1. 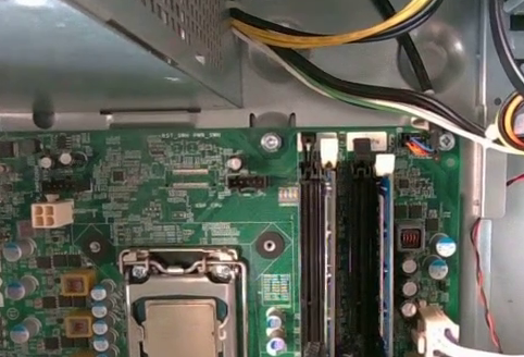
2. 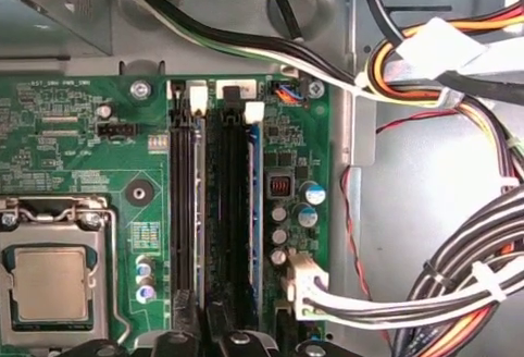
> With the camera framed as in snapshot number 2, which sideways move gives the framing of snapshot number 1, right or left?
left
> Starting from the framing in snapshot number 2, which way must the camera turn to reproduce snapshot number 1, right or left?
left
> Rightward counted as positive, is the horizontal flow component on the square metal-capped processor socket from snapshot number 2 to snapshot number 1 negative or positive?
positive
